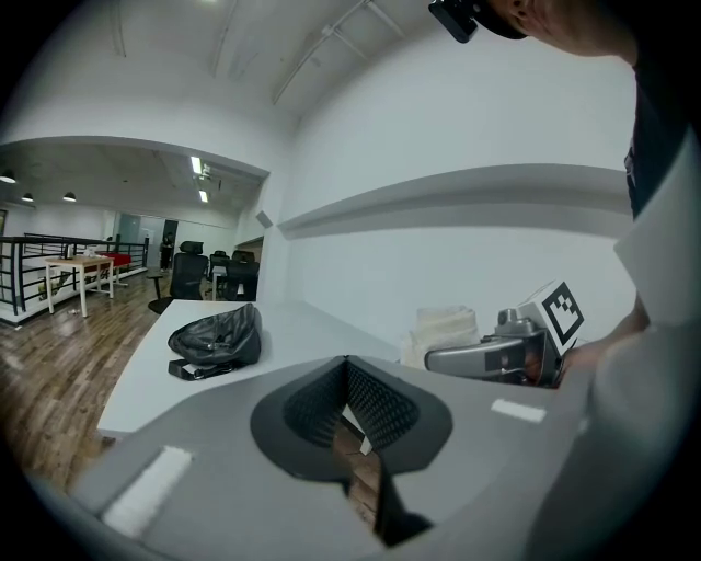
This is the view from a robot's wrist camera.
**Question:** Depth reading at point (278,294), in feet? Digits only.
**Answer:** 6.1

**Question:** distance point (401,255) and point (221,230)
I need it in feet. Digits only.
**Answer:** 20.6

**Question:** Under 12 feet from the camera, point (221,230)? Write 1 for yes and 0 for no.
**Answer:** 0

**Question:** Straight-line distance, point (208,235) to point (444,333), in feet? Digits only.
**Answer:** 21.7

